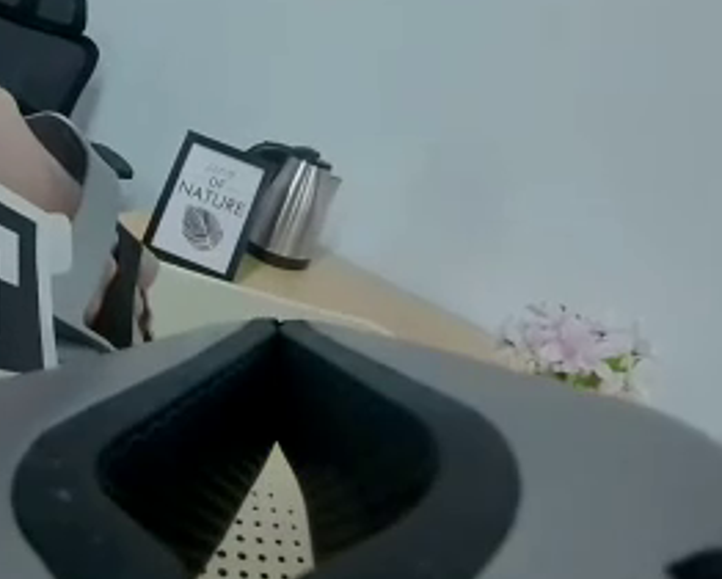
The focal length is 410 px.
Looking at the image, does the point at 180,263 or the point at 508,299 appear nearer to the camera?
the point at 180,263

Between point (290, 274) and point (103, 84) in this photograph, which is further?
point (103, 84)

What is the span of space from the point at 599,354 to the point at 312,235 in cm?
46.3

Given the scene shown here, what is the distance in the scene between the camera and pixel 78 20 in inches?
31.91

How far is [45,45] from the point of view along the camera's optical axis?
79.9cm

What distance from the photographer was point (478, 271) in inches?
34.70

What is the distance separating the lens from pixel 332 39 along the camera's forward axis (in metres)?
0.843

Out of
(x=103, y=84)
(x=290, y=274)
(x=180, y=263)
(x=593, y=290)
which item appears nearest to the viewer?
(x=180, y=263)

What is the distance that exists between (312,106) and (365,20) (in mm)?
237

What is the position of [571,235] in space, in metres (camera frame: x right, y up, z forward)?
(0.414, 0.083, 0.816)

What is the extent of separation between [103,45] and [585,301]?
1542mm

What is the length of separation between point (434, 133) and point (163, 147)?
749 millimetres

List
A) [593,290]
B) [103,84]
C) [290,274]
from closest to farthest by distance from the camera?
[290,274]
[593,290]
[103,84]

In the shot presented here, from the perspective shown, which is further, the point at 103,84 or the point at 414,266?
the point at 103,84

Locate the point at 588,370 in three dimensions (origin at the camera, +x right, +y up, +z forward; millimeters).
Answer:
(259, -105, 495)

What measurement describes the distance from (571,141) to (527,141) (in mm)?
87

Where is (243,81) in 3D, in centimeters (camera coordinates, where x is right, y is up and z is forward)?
(-28.9, 51.3, 92.7)

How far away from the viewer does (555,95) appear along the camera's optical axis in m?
0.755

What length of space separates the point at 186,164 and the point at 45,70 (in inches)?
31.99

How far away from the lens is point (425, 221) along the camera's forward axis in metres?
0.889

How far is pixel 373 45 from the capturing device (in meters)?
0.823

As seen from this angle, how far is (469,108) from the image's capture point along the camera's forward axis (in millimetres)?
808

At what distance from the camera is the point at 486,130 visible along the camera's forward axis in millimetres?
811
